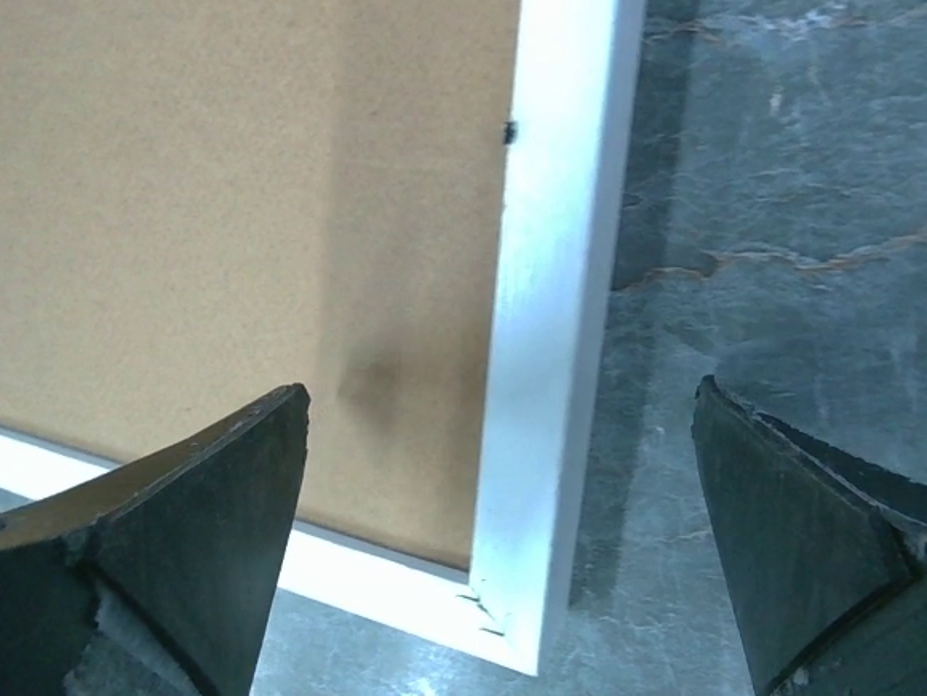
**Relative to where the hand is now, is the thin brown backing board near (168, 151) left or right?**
Left

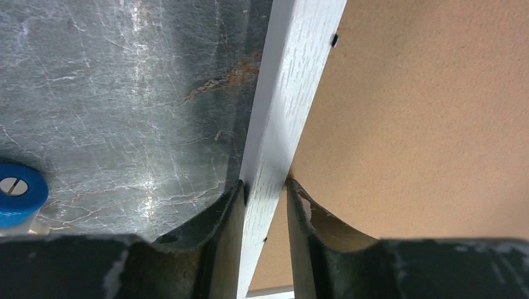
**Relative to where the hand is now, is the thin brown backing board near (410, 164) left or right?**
Right

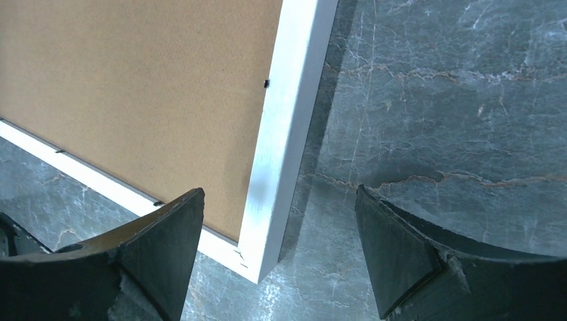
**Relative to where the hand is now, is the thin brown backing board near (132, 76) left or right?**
Left

